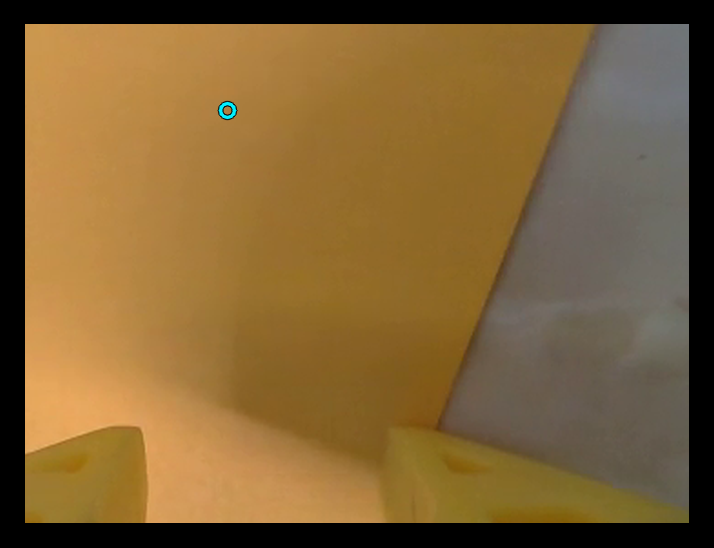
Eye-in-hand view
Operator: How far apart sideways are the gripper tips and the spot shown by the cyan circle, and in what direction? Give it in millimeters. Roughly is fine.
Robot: Left 5 millimetres.
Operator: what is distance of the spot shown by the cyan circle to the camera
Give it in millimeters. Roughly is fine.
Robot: 93 millimetres.
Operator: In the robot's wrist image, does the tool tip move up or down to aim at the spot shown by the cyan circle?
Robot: Up.
